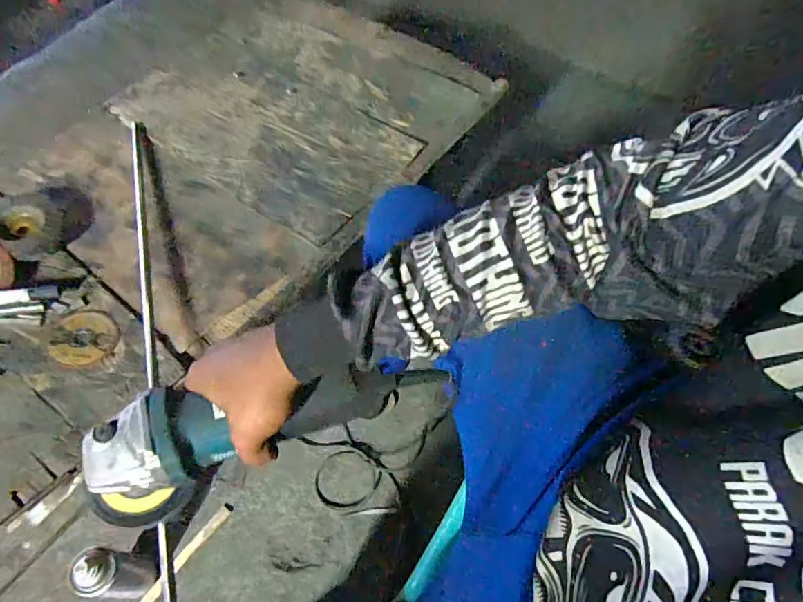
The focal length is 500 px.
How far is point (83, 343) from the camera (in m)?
0.540
